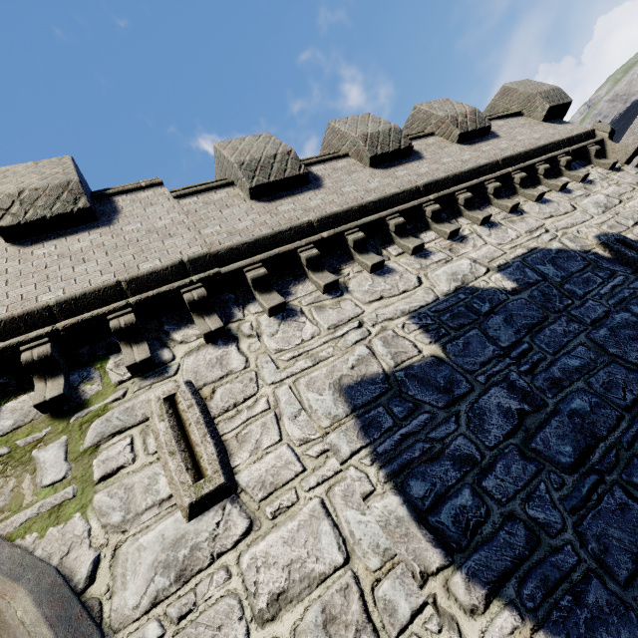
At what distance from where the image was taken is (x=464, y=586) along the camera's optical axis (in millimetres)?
2875

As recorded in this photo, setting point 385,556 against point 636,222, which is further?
point 636,222

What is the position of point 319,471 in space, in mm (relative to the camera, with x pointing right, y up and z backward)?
(5, -1650, -3463)

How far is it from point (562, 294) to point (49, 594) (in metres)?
7.50

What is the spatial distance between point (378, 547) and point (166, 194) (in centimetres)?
673

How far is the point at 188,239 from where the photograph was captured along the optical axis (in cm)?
536

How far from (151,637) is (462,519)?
293 cm

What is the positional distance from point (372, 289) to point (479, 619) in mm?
4123

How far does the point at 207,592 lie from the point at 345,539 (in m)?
1.28

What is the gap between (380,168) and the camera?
7.44 m

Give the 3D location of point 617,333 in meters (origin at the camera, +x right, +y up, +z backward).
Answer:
(4.60, -0.22, -4.92)

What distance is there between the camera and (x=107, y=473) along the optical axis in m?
3.40

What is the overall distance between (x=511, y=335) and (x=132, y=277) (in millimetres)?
5711

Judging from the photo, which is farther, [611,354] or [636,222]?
[636,222]

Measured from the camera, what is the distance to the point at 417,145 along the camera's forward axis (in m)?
8.47

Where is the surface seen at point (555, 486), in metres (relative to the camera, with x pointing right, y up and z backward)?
(2.56, -1.81, -3.44)

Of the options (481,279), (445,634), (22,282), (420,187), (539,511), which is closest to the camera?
(445,634)

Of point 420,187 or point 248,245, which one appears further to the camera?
point 420,187

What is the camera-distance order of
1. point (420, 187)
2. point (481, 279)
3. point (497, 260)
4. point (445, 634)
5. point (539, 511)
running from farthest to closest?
point (420, 187) > point (497, 260) > point (481, 279) > point (539, 511) > point (445, 634)

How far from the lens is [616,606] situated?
9.21 ft

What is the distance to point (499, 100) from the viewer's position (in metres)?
10.9

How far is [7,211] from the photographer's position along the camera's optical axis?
16.8 ft

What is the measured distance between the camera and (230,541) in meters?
3.03
